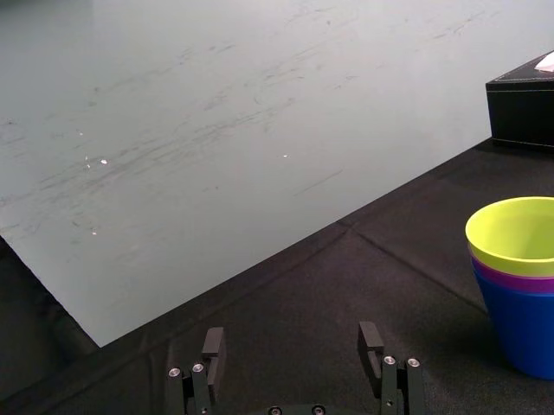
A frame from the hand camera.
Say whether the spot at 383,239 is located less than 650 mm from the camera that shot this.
Yes.
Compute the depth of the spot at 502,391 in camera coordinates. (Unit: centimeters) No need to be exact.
22 cm.
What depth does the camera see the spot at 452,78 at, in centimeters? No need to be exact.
81 cm.
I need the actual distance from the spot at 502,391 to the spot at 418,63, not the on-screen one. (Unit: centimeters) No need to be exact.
73 cm.
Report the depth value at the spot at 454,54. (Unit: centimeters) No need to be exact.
79 cm.
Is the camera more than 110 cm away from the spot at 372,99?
No.
